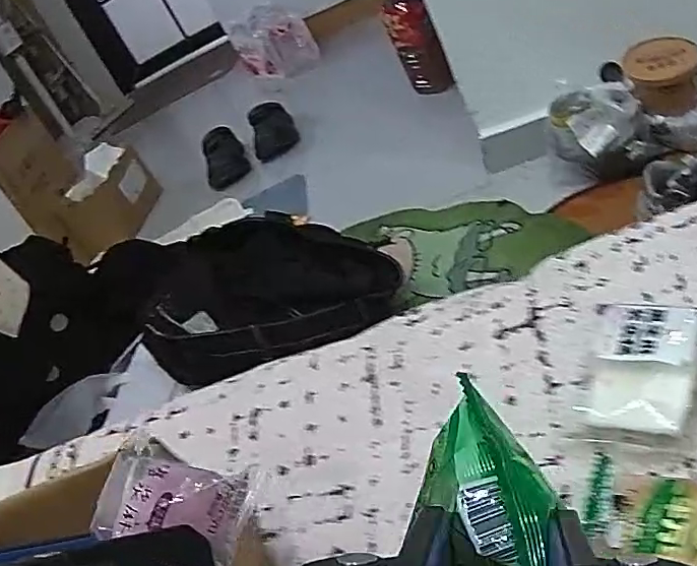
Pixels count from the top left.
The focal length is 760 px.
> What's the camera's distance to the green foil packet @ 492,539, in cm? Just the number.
13.6
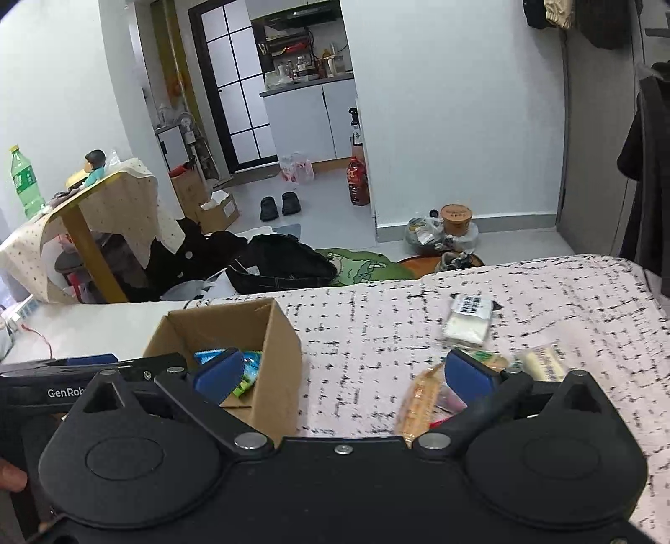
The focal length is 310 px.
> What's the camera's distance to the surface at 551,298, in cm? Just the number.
33.6
